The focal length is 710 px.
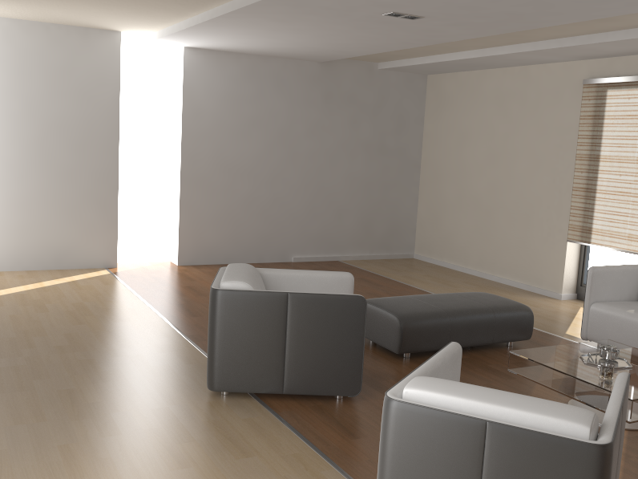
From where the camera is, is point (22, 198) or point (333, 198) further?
point (333, 198)

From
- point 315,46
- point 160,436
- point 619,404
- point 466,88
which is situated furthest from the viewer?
point 466,88

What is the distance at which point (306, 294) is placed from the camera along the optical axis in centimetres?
409

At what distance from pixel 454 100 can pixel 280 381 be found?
5.97 m

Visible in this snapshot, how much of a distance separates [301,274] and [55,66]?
4.26 meters

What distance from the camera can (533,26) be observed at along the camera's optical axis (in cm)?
558

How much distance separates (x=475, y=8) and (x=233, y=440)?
3.35 meters

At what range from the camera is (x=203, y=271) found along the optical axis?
8090 mm

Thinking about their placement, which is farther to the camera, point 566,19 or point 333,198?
point 333,198

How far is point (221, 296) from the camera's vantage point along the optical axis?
4.06m

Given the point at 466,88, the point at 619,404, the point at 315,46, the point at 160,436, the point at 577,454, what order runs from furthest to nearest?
the point at 466,88, the point at 315,46, the point at 160,436, the point at 619,404, the point at 577,454

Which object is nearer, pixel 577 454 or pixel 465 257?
pixel 577 454

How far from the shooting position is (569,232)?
24.6 feet

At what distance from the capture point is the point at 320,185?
29.9ft

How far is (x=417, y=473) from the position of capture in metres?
2.42

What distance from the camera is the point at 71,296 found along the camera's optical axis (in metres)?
6.53

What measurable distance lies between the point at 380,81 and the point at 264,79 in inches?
65.1

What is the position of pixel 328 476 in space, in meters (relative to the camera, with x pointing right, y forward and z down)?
(0.04, 3.27, 1.09)

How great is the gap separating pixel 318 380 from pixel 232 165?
4785mm

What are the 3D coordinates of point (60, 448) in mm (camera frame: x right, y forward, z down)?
(-1242, 3411, 1001)

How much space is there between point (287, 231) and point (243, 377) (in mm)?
4932

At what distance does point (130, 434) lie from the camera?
361cm

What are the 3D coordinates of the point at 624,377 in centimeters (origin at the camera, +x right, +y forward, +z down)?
(122, 283, 55)
